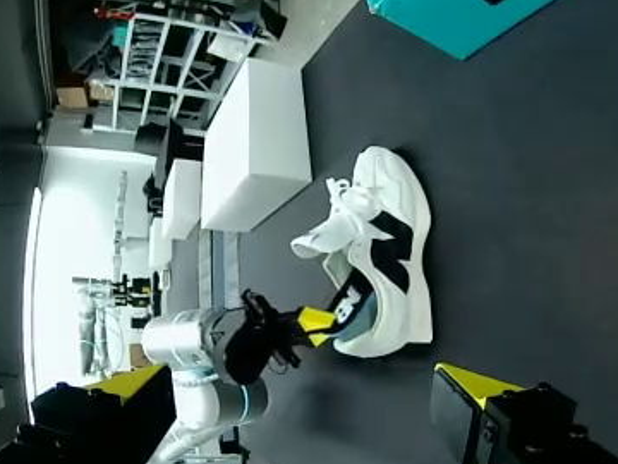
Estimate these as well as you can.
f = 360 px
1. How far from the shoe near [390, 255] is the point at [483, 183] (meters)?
0.143 meters
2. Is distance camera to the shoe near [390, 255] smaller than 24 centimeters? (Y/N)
N
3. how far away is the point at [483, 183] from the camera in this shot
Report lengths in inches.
15.2 inches
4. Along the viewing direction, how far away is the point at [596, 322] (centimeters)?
24.9 centimeters
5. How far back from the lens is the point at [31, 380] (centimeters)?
335.3 centimeters
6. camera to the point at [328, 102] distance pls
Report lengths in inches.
27.6 inches
